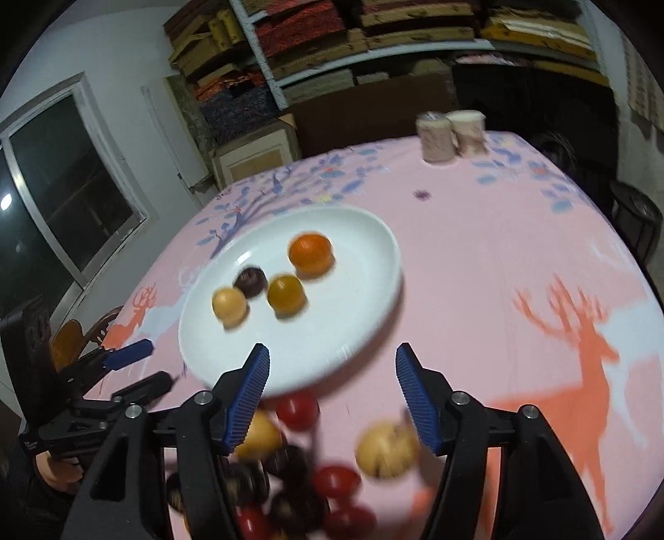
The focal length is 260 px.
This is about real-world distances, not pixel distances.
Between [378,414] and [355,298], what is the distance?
111 mm

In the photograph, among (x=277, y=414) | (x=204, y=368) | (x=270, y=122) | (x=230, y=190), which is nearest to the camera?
(x=277, y=414)

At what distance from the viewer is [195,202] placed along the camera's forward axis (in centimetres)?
144.0

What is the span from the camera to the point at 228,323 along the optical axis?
25.6 cm

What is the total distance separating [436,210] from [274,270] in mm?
225

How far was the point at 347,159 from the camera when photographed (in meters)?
0.541

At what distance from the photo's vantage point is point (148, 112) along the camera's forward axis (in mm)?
972

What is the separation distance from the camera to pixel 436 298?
219 mm

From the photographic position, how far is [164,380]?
0.231 m

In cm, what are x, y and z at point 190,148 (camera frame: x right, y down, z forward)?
(-94.2, -88.8, 132.2)

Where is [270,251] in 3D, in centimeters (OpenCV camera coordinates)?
(-8.7, -4.4, 34.3)

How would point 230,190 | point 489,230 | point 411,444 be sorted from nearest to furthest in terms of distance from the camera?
point 411,444, point 489,230, point 230,190

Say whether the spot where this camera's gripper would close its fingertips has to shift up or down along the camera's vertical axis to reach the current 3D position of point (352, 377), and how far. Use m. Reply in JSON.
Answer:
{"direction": "down", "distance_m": 0.038}

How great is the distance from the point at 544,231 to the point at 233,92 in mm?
1805

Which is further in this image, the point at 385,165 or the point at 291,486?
the point at 385,165

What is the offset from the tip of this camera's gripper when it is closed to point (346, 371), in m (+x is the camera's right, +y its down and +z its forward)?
(0.010, 0.035, 0.070)

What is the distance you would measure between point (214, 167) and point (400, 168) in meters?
1.487

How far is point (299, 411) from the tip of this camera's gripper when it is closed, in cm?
6.9

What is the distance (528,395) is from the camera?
0.130 m

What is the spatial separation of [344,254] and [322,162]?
1.275 feet

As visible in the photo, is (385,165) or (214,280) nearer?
(214,280)

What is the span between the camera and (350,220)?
0.303 metres

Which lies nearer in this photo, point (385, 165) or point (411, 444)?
point (411, 444)

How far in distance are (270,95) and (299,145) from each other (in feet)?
1.280

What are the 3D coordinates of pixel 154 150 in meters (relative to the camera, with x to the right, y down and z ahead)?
(-1.072, -0.796, 1.096)

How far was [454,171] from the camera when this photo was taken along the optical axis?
1.225 ft

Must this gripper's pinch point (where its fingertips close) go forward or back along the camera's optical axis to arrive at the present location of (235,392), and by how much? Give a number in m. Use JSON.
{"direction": "back", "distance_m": 0.050}
